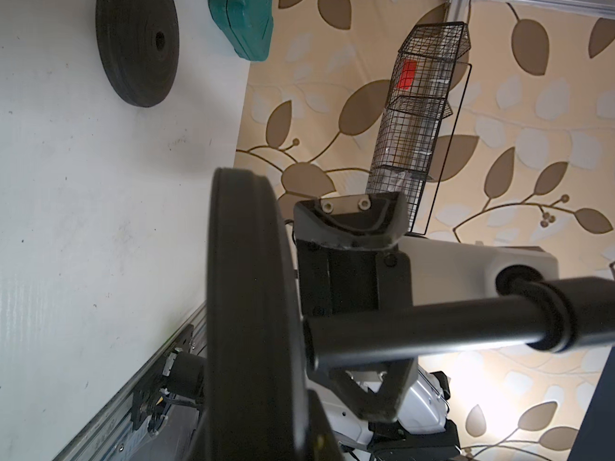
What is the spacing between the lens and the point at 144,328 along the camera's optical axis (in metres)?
0.405

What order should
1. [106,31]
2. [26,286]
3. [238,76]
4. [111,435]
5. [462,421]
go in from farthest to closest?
[462,421] → [238,76] → [111,435] → [106,31] → [26,286]

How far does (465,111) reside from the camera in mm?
747

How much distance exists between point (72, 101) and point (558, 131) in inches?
35.37

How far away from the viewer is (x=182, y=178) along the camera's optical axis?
429 millimetres

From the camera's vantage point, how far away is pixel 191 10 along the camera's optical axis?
14.25 inches

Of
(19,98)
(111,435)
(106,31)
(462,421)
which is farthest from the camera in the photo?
(462,421)

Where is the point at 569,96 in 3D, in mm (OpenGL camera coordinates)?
(546, 267, -745)

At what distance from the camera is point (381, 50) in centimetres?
73.4

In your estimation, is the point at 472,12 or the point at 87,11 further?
the point at 472,12

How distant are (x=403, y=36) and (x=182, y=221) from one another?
2.040ft

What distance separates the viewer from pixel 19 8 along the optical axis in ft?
0.522

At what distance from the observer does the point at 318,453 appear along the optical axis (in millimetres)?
70

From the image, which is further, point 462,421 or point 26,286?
point 462,421

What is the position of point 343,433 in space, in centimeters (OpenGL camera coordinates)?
(4.4, -25.6, -43.4)

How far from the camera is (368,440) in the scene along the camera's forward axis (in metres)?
0.439

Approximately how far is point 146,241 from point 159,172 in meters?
0.081

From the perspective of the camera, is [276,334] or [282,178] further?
[282,178]

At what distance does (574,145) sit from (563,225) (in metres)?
0.164

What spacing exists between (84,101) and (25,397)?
22.1cm

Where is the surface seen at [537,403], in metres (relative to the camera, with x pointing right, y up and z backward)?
(0.545, -0.392, -0.841)

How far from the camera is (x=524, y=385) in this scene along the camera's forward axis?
835 mm

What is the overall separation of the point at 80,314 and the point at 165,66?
236 mm
